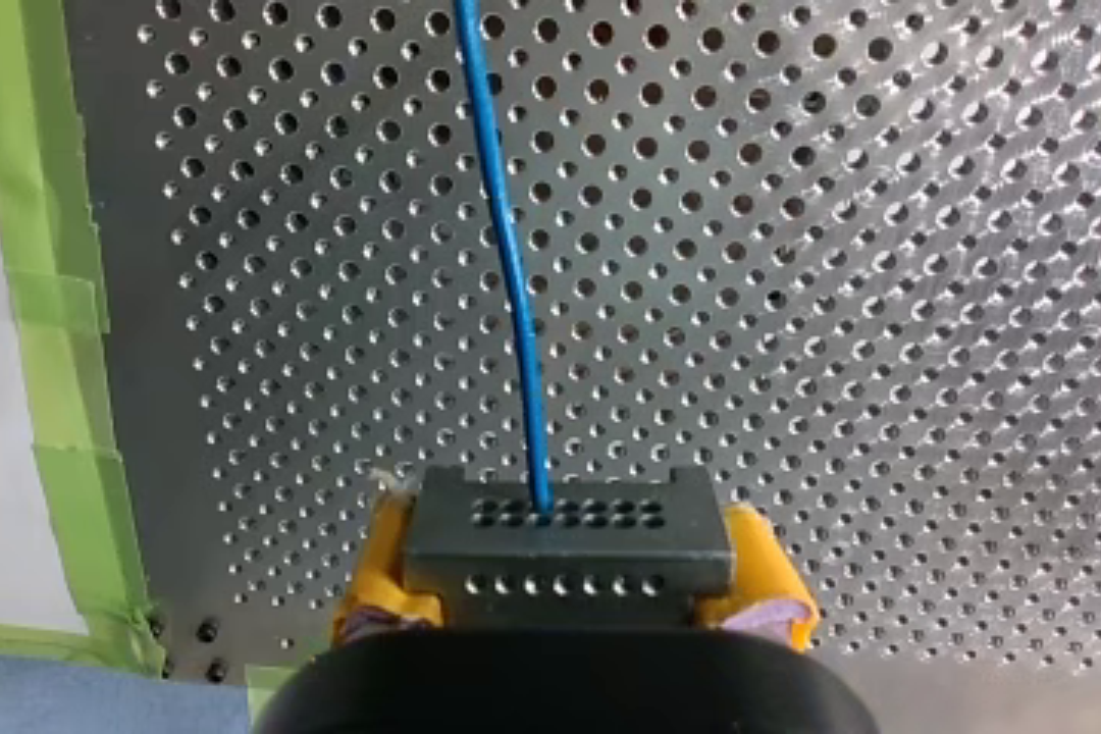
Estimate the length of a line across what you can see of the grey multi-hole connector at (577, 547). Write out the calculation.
Actual span ≈ 4.4 cm
Opposite edges: (405, 547), (729, 547)
Span in the image = 729 - 405 = 324 px
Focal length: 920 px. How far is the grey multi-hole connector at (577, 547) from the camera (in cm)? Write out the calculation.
Depth = focal length × actual span / span in the image = 920 × 4.4 / 324 = 12.5 cm
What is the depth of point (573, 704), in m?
0.083
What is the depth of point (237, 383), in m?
0.421
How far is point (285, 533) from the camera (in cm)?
46.3
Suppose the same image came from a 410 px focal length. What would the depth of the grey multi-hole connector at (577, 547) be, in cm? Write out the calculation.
Depth = focal length × actual span / span in the image = 410 × 4.4 / 324 = 5.6 cm
